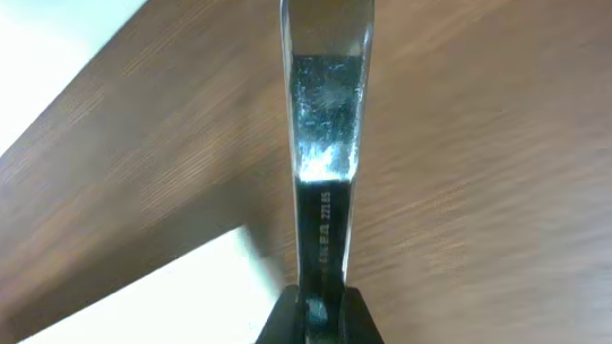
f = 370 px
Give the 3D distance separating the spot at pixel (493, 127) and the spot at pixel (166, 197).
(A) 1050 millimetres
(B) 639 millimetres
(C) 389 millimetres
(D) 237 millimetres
(D) 237 millimetres
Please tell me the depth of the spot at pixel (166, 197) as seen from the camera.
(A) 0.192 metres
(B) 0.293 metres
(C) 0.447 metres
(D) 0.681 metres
(B) 0.293 metres
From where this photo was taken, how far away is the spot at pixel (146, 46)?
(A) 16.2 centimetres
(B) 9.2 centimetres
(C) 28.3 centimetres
(C) 28.3 centimetres
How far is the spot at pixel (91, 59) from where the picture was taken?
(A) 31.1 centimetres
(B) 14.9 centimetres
(A) 31.1 centimetres
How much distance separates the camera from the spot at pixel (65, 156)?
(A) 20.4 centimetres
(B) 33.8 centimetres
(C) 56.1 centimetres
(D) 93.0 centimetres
(B) 33.8 centimetres
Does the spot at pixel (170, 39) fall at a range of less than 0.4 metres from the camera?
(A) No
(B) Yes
(B) Yes
